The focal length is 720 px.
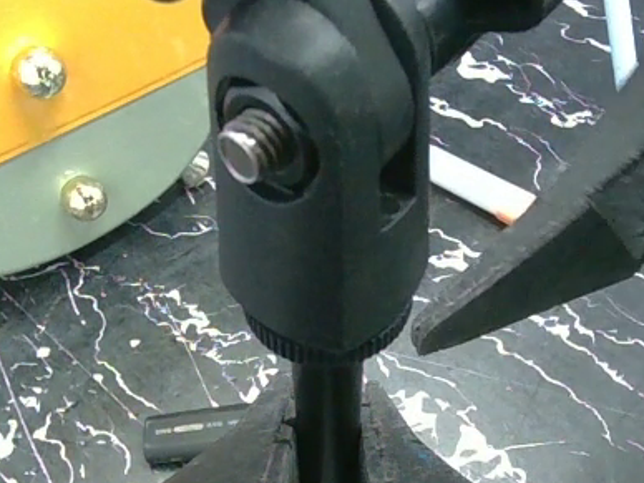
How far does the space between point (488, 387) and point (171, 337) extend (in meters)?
0.171

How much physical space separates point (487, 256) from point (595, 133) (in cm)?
3.5

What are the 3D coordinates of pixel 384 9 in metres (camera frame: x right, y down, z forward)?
(0.006, -0.021, 0.066)

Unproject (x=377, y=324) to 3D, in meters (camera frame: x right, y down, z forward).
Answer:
(0.006, 0.009, 0.078)

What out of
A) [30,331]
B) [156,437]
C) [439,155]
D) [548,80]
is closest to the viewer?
[156,437]

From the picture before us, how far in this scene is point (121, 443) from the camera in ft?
1.141

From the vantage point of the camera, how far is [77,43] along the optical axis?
0.332 metres

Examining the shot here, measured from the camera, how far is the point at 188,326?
0.394 meters

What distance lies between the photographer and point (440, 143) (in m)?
0.490

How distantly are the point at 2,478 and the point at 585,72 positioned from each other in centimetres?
46.9

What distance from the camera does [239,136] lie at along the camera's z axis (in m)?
0.063

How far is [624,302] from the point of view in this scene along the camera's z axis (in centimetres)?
40.1

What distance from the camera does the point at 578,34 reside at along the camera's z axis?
1.879 feet

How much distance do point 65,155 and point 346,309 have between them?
1.048 feet

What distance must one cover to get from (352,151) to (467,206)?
0.399 meters

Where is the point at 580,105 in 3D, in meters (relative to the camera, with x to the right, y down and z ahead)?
(0.184, -0.096, 0.515)

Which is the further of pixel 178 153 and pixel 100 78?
pixel 178 153

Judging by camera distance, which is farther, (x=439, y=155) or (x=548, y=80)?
(x=548, y=80)

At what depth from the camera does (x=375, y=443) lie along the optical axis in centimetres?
10.1

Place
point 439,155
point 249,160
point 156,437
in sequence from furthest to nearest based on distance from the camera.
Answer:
point 439,155
point 156,437
point 249,160

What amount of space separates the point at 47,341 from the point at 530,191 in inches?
11.94

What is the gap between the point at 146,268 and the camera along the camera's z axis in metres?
0.421
